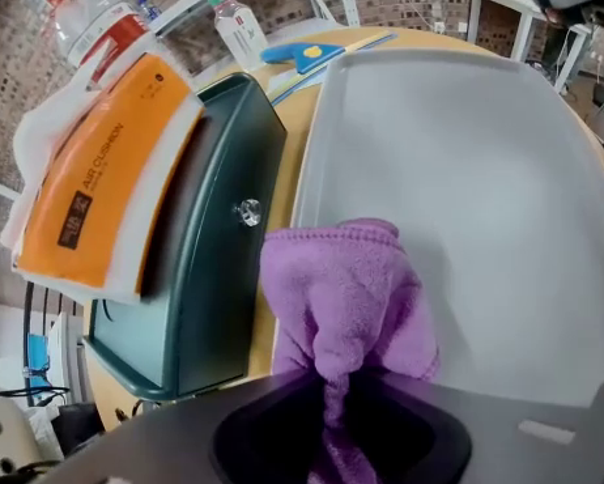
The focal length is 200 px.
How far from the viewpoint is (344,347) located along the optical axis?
0.08 m

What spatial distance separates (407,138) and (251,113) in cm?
12.0

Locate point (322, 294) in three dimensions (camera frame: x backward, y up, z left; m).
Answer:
(-0.093, -0.026, -0.010)

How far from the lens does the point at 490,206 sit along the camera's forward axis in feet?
0.31

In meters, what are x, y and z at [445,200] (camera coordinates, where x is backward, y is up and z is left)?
(-0.107, 0.030, -0.090)

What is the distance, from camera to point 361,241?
0.312 ft

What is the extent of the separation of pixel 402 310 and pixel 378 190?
0.08 m

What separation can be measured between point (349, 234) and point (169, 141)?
0.402ft

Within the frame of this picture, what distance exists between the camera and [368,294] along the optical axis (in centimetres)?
8.8

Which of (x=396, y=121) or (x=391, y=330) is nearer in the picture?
(x=391, y=330)

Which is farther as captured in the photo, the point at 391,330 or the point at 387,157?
the point at 387,157

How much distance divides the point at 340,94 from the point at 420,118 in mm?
85

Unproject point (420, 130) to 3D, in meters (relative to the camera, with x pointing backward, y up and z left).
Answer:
(-0.135, 0.095, -0.092)

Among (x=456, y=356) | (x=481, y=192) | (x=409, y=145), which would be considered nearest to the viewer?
(x=456, y=356)

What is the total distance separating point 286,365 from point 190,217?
0.09m

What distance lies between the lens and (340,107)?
174mm

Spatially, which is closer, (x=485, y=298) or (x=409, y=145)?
(x=485, y=298)

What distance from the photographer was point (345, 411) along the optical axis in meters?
0.07

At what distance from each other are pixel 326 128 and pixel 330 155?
2.7cm

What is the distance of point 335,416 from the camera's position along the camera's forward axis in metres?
0.08

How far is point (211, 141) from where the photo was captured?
0.396 ft

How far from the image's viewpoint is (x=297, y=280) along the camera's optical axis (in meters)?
0.10

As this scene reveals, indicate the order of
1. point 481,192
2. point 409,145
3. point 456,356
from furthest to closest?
1. point 409,145
2. point 481,192
3. point 456,356
